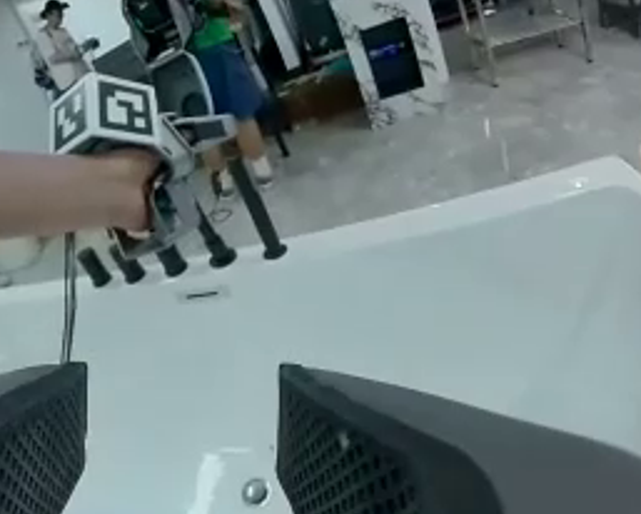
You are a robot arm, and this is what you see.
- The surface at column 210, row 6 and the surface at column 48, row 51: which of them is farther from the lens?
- The surface at column 48, row 51
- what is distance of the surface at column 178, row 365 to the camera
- 0.6 metres
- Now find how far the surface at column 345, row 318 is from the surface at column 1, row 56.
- 4.4 metres
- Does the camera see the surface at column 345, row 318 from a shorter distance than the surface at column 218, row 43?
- Yes
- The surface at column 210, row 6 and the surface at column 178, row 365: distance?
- 1.7 metres
